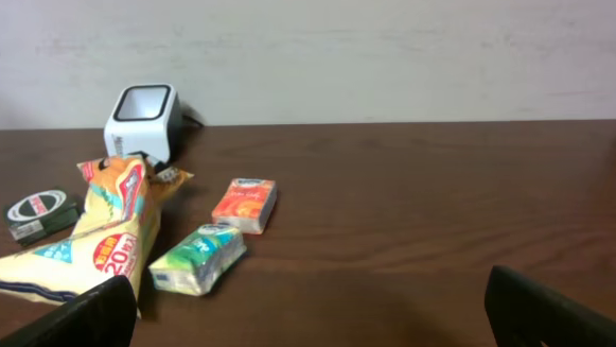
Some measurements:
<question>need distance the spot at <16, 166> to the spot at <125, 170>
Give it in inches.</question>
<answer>Roughly 11.8 inches</answer>
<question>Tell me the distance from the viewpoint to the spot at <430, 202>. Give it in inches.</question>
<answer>Roughly 16.3 inches</answer>
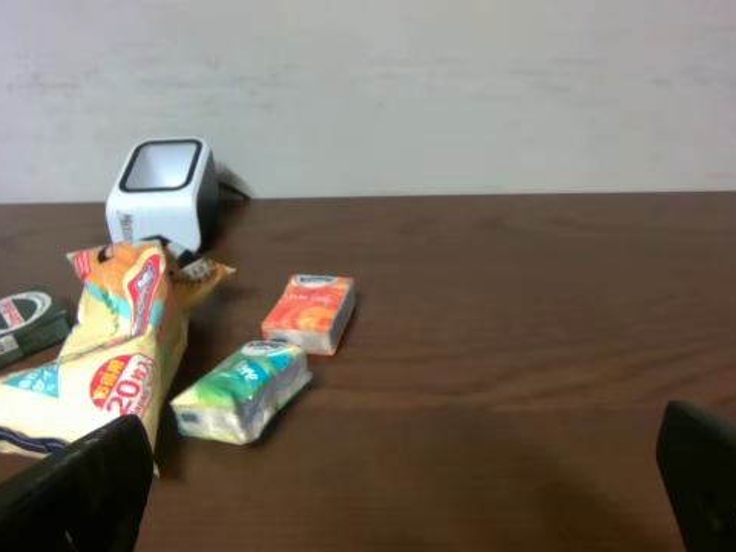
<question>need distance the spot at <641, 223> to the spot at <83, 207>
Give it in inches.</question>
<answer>Roughly 26.2 inches</answer>
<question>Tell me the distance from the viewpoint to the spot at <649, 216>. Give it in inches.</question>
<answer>Roughly 21.2 inches</answer>
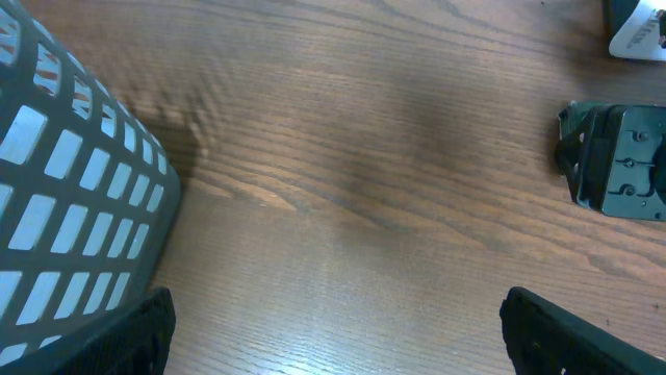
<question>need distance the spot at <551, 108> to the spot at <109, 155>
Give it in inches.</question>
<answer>Roughly 13.9 inches</answer>
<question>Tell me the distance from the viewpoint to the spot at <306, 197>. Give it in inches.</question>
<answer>Roughly 12.0 inches</answer>
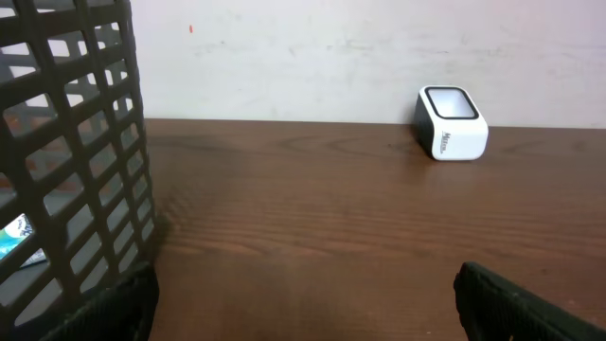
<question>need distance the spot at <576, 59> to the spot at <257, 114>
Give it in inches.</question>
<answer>Roughly 23.8 inches</answer>
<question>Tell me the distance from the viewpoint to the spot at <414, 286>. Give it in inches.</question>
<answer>Roughly 11.5 inches</answer>
